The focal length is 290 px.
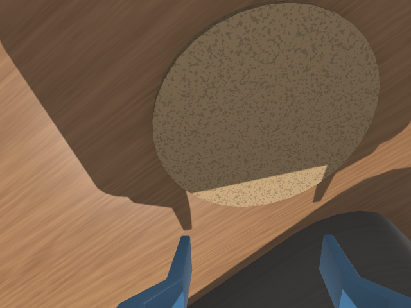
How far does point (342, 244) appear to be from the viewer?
0.526 feet

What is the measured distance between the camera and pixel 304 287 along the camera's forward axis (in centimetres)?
15.9

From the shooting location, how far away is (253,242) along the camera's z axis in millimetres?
180

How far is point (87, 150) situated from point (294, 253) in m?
0.130

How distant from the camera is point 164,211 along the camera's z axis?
0.150m

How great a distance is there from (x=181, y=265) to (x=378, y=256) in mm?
107

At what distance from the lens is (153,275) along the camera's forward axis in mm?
184

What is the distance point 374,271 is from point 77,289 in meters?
0.169

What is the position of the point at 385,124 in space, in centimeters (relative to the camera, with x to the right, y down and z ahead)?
(8.7, -1.4, 13.4)

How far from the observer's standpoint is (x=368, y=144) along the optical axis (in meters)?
0.141

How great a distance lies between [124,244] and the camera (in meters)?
0.162

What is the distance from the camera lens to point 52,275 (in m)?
0.169

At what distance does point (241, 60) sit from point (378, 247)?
5.16 inches

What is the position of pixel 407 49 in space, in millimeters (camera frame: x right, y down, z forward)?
(82, -42, 111)

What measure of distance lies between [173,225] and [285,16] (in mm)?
114

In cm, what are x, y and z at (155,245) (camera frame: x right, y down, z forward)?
(-2.8, 5.1, 16.6)

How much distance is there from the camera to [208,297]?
0.680 feet

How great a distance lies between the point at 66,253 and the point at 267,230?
0.111 metres
